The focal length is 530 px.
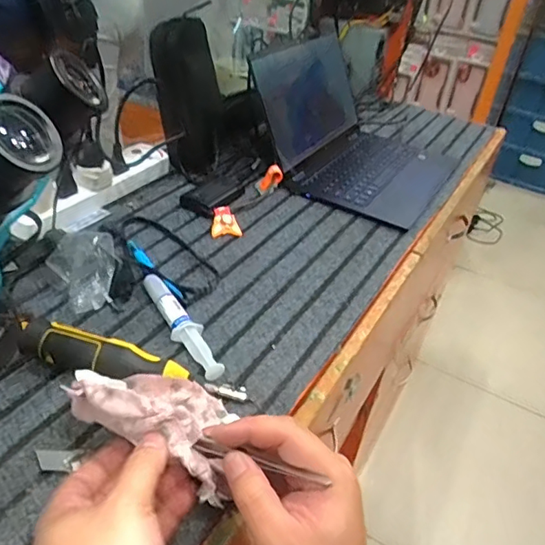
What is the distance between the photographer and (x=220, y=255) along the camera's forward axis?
0.660 meters

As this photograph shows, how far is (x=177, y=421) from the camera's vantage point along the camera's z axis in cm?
35.6

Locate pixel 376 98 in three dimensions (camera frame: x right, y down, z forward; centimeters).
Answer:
(23.9, -39.8, 120.6)

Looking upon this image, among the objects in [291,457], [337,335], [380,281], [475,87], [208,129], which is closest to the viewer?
[291,457]

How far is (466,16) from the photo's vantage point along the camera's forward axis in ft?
4.870

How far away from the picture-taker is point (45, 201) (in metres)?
0.642

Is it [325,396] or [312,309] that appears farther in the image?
[312,309]

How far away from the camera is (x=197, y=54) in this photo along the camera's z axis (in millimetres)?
777

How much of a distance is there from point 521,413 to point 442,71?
3.484 feet

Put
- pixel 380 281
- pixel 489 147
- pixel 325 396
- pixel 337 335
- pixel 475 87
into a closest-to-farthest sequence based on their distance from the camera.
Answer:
pixel 325 396
pixel 337 335
pixel 380 281
pixel 489 147
pixel 475 87

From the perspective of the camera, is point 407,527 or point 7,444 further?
point 407,527

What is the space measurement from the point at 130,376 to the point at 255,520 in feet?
0.657

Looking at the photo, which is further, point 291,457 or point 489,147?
point 489,147

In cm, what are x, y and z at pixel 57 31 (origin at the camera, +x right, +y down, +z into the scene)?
(-50.6, -56.8, 123.9)

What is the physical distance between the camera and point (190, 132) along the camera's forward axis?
0.768 meters

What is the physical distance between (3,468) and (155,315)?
20.2 centimetres

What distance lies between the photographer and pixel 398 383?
1265mm

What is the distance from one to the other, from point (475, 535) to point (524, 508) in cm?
19.2

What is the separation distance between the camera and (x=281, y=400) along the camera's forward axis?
19.21 inches

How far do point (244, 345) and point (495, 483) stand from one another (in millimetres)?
1124

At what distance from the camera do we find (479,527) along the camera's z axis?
124.5 centimetres

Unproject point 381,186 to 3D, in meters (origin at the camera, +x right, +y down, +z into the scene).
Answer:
(0.174, -0.138, 0.842)

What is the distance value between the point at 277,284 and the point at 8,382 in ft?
0.992
